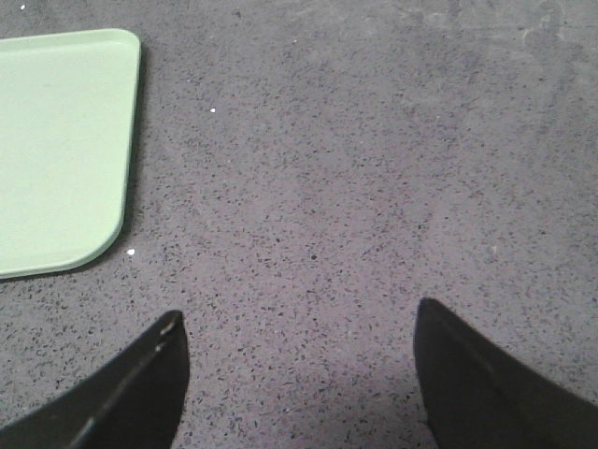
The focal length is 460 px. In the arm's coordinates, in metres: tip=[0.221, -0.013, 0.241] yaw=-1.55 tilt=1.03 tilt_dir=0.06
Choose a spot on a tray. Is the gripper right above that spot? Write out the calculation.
Tray: at (67, 83)
Spot straight below the gripper: below the image
Gap right in the image ≈ -0.211 m
Gap up in the image ≈ 0.296 m
Image right, in the arm's axes = (cos(yaw), sin(yaw)) = (cos(-1.55), sin(-1.55)) = (0.021, -1.000)
Image up, in the arm's axes = (-sin(yaw), cos(yaw)) = (1.000, 0.021)
Move = gap right × image right + gap up × image up = -0.211 × (0.021, -1.000) + 0.296 × (1.000, 0.021) = (0.292, 0.217) m
Goal = tip + move = (0.221, -0.013) + (0.292, 0.217) = (0.513, 0.204) m
Length of the move = √(0.292² + 0.217²) = 0.364 m
Lined up (within 0.02 m)? 0.364 ≥ 0.02, so no
